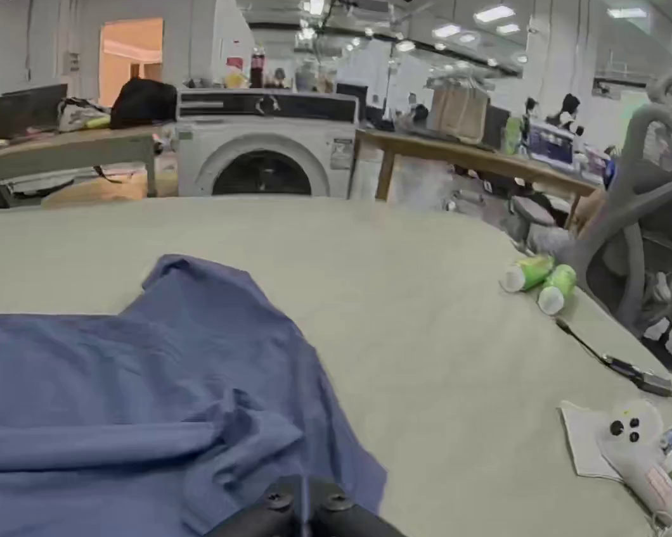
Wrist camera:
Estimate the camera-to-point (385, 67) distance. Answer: 6.87 m or so.
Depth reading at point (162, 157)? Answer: It's about 1.17 m away.
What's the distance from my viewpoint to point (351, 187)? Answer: Around 1.26 m.
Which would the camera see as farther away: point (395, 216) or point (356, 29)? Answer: Point (356, 29) is deeper.
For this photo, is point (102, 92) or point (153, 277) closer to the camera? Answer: It looks like point (153, 277) is nearer.
